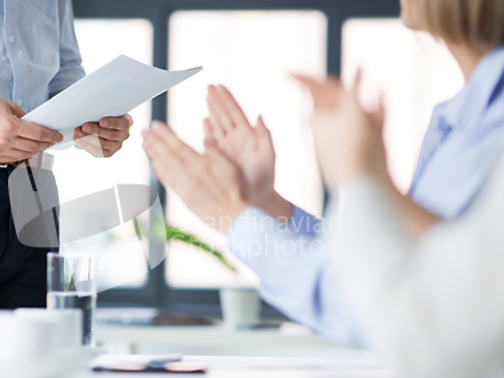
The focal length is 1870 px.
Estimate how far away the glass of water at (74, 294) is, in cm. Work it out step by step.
Endpoints: (84, 254), (84, 345)
Real size ≈ 14.4 cm
Apparent size = 345 - 254 = 91 px
Depth = focal length * real size / apparent size = 1870 * 14.4 / 91 = 295.9 cm
